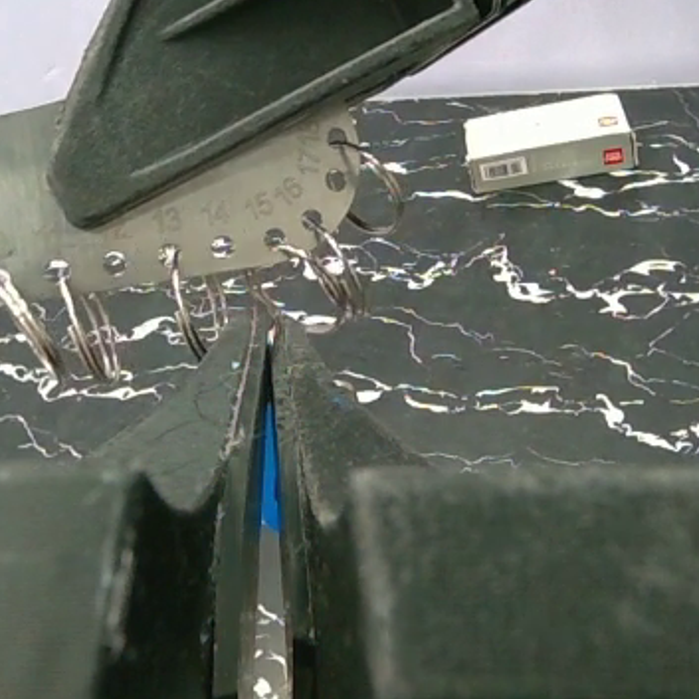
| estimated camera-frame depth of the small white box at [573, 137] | 54.8 cm |
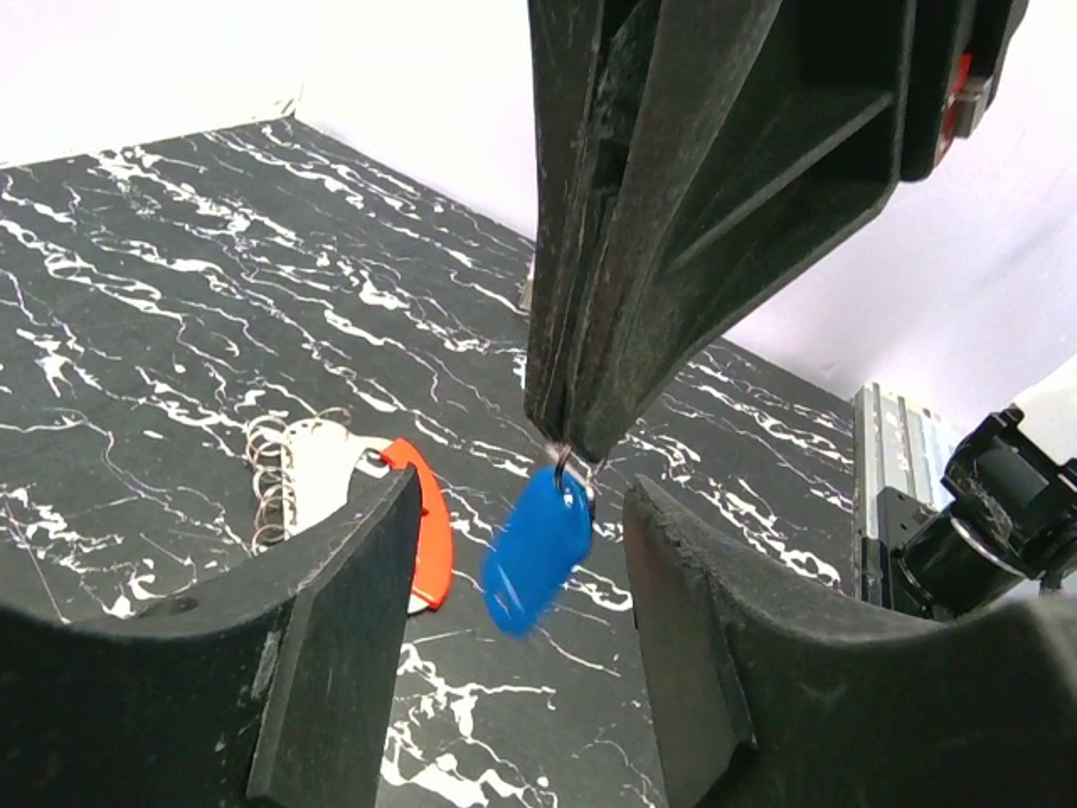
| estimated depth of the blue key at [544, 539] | 13.3 cm |
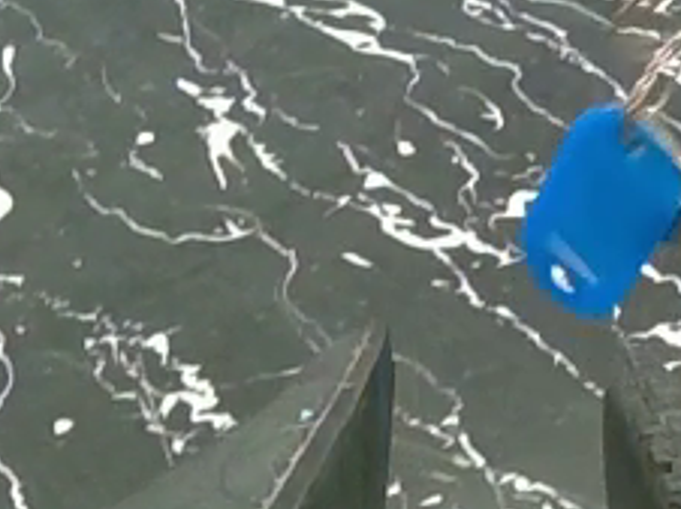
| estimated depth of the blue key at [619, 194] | 16.4 cm |
